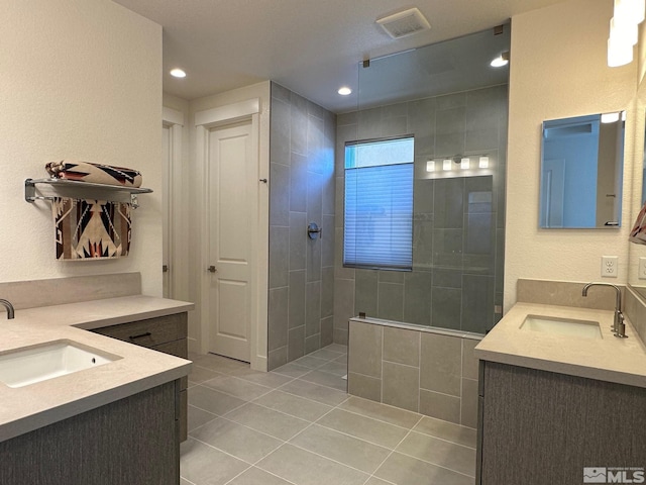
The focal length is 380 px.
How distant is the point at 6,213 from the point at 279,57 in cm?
205

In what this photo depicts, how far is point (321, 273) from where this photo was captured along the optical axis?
414 cm

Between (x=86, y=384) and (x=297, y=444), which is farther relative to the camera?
(x=297, y=444)

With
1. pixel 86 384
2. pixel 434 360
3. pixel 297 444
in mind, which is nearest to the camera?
pixel 86 384

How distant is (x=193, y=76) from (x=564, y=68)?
277 cm

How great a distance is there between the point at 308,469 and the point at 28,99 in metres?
2.39

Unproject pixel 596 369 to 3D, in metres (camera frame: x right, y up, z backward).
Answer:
(0.87, -0.41, -1.21)

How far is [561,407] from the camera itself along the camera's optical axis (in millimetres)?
1274

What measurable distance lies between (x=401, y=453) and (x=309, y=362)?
165cm

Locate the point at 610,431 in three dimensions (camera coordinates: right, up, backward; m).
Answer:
(0.92, -0.61, -1.21)

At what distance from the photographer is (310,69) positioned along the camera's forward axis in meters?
3.13

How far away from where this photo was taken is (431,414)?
8.68ft

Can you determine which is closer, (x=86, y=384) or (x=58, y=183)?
(x=86, y=384)

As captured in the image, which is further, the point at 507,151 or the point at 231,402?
the point at 231,402

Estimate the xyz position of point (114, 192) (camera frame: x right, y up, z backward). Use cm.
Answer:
(-126, 30, -230)

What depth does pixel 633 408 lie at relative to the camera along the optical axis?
118 centimetres

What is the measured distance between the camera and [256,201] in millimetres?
3475

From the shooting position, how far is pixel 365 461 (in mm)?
2100

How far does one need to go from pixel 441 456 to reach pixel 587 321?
1.08 meters

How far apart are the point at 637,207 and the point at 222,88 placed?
328 centimetres

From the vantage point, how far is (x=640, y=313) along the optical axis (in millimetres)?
1596

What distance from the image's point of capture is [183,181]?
154 inches

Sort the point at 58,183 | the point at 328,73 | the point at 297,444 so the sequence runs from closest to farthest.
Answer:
the point at 58,183
the point at 297,444
the point at 328,73
